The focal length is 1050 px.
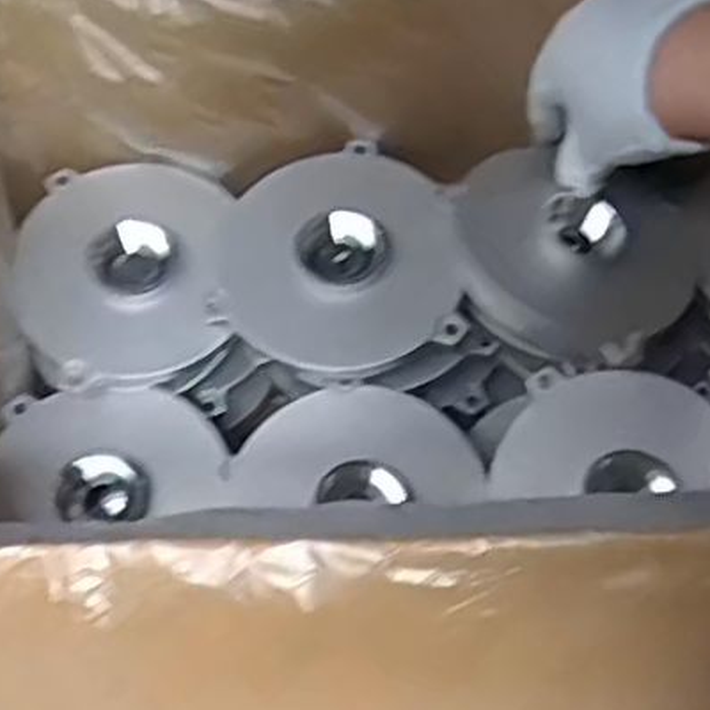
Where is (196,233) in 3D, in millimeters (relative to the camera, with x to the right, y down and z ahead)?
(-75, -57, 505)

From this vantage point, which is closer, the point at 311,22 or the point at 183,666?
the point at 183,666

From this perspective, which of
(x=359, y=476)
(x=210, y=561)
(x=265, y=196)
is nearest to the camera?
(x=210, y=561)

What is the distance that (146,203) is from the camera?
0.517 m

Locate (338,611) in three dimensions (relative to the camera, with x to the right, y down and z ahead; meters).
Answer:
(-0.005, 0.078, 0.313)

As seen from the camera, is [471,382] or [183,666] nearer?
[183,666]

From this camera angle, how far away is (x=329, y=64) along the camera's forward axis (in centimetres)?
47.1

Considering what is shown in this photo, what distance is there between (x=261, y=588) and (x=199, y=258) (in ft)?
0.739

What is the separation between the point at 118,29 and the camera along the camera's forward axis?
461 millimetres

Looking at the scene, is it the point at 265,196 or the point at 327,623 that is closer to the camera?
the point at 327,623

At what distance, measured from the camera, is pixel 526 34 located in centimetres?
48.7

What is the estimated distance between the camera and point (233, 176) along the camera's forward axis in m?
0.517

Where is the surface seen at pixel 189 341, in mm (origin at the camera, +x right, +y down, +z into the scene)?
(-76, -6, 483)

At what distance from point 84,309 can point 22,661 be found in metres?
0.196

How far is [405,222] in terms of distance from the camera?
0.475m

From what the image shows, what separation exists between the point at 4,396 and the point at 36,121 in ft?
0.420

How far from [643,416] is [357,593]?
194mm

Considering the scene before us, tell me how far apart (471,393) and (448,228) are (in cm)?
9.3

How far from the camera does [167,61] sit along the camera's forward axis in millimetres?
466

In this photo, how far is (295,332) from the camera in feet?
1.548

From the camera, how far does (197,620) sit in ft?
1.047

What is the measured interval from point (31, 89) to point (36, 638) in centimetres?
26.2

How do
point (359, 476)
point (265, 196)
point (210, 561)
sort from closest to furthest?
1. point (210, 561)
2. point (359, 476)
3. point (265, 196)
